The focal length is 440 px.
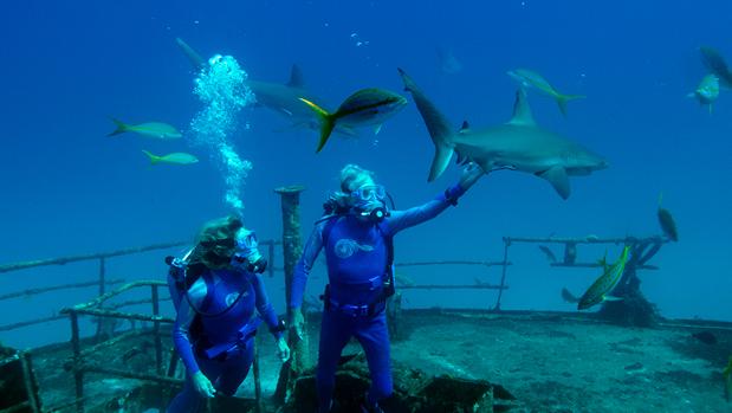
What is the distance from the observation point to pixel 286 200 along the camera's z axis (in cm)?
568

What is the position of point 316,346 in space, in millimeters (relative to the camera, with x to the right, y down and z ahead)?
(-896, 2518, 7965)

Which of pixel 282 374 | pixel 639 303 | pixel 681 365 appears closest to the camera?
pixel 282 374

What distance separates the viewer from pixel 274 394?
18.4 ft

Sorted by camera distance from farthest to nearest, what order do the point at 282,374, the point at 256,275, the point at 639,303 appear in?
the point at 639,303 → the point at 282,374 → the point at 256,275

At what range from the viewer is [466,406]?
3.79m

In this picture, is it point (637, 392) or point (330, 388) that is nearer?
point (330, 388)

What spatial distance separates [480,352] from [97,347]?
18.8ft

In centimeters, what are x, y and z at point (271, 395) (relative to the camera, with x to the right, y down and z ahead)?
(-128, 256, 598)

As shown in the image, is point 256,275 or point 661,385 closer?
point 256,275

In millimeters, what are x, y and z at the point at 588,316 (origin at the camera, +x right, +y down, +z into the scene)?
(4726, 2338, 9383)

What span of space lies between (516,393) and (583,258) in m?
77.0

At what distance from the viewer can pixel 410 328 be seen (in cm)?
889

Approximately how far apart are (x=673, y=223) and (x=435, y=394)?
5766 mm

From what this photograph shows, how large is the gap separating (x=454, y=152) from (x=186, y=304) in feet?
8.85

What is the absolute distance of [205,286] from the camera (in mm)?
3652

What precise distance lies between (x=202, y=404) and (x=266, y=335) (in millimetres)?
4706

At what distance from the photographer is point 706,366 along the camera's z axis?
22.3 feet

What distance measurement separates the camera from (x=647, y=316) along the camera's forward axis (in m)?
8.76

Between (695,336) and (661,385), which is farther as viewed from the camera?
(695,336)

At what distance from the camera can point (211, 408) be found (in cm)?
455

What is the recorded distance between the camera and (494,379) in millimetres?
6504

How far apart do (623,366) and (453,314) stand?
3.54 metres
